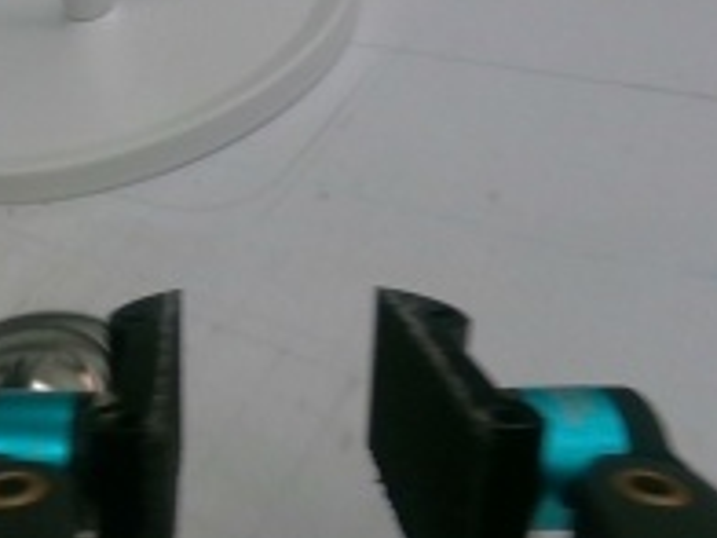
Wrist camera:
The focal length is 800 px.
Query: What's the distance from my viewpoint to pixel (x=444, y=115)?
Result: 26.1 cm.
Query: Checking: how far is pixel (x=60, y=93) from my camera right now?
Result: Estimated at 27.3 cm.
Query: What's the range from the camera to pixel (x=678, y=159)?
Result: Its depth is about 23.9 cm.
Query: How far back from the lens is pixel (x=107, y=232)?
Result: 23.4 cm from the camera.
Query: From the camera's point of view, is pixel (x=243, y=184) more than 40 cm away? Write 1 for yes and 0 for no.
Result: 0
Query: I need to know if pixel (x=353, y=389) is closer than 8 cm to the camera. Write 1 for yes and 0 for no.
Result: 0
